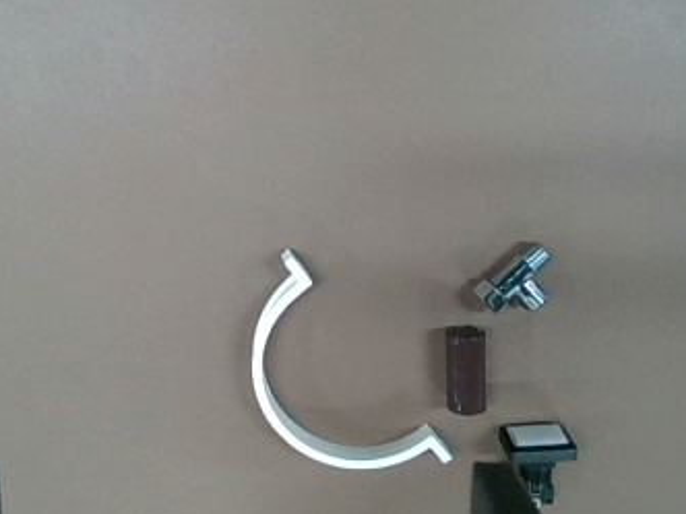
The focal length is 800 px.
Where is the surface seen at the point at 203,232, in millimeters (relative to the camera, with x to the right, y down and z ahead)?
(-104, -19, 589)

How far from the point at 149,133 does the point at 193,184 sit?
0.160 feet

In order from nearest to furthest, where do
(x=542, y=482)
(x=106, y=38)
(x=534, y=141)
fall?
1. (x=106, y=38)
2. (x=534, y=141)
3. (x=542, y=482)

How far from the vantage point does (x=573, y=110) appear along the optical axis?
59.2 centimetres

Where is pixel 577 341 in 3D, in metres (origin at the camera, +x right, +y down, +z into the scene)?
(0.178, 0.064, 0.631)

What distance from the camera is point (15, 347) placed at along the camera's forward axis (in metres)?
0.596

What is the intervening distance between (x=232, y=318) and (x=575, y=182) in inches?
10.81

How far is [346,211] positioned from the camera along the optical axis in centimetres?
59.4

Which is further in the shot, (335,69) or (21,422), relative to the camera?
(21,422)

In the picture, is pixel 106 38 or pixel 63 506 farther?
pixel 63 506

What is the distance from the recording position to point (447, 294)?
61.4cm

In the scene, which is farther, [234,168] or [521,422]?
[521,422]

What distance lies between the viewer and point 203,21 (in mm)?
556

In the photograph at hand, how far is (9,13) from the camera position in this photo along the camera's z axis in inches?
21.39

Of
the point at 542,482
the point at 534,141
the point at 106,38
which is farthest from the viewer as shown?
the point at 542,482

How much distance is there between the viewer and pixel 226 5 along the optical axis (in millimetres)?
555

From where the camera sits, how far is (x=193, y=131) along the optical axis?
0.572 metres

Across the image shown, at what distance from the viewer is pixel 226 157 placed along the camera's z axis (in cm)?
57.8

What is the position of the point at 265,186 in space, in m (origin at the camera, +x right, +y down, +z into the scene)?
(-0.058, -0.052, 0.585)

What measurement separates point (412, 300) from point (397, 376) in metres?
0.061

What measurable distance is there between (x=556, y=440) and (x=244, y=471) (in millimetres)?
238

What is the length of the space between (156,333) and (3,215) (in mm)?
143

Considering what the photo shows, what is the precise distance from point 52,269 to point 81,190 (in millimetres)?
64
